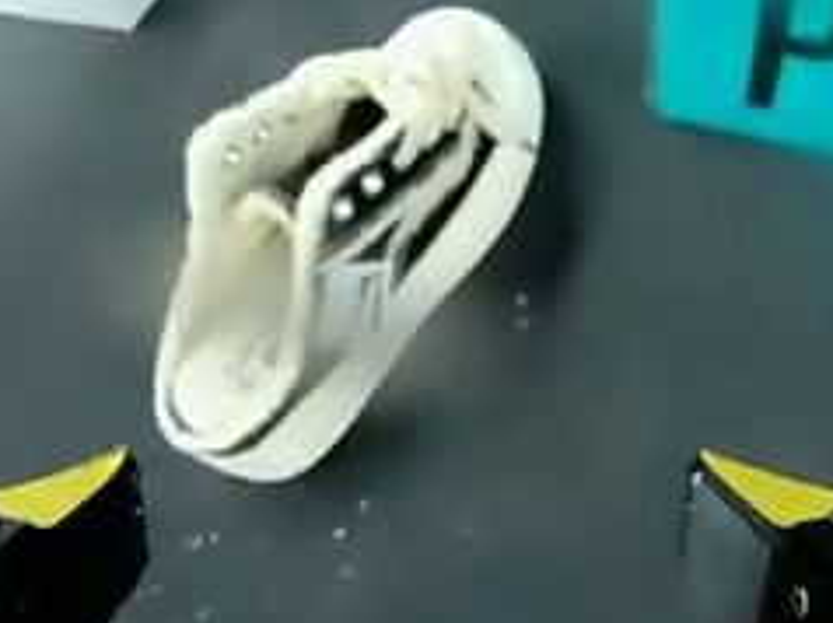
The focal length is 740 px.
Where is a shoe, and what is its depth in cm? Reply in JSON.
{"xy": [351, 194], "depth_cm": 29.0}
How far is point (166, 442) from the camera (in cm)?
34.5
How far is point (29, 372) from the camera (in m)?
0.39
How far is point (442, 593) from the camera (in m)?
0.28
